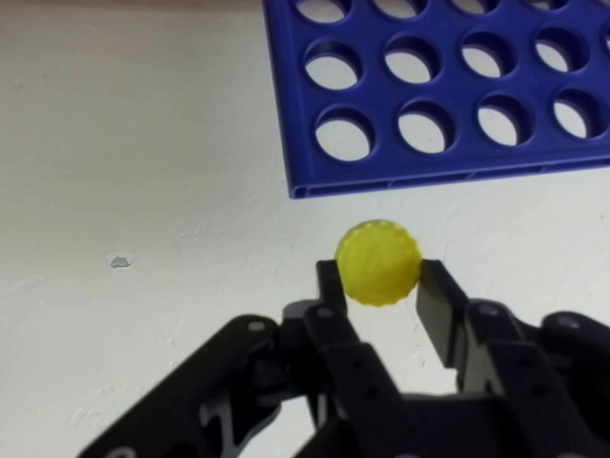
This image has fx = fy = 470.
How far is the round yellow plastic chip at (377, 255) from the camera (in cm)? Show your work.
Actual size ≈ 3.2 cm
Endpoints: (368, 221), (391, 303)
Size in pixels = √((391 − 368)² + (303 − 221)²) = 85 px
Depth = focal length × actual size / size in pixels = 470 × 3.2 / 85 = 17.7 cm
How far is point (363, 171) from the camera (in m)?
0.185
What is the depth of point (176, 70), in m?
0.408
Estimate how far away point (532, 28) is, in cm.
21.0
